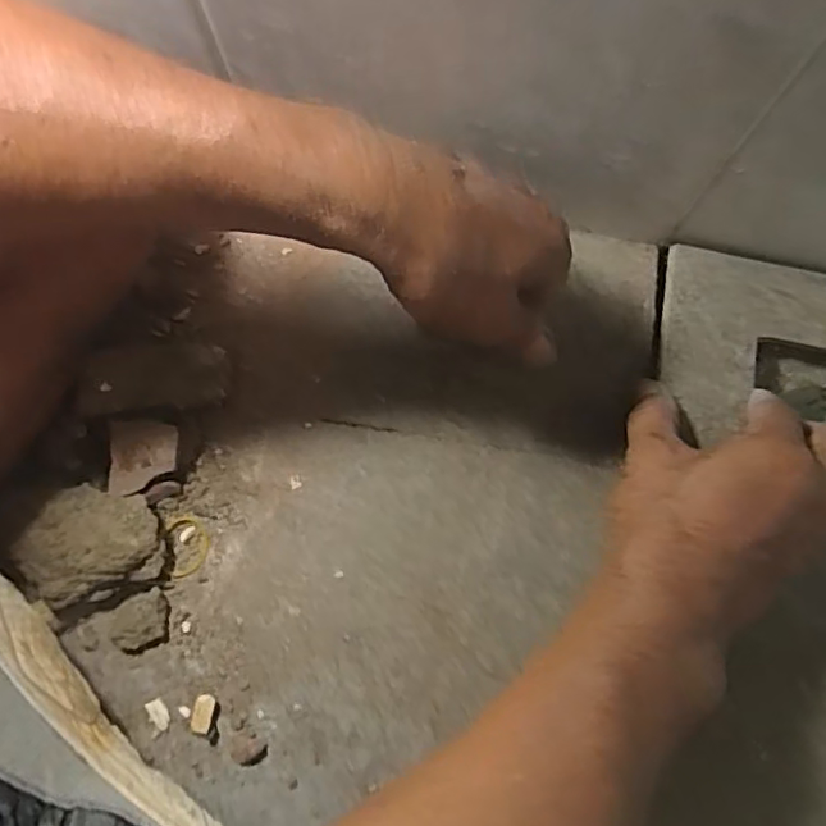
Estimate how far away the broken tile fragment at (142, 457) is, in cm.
39.9
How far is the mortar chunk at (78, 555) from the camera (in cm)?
39.2
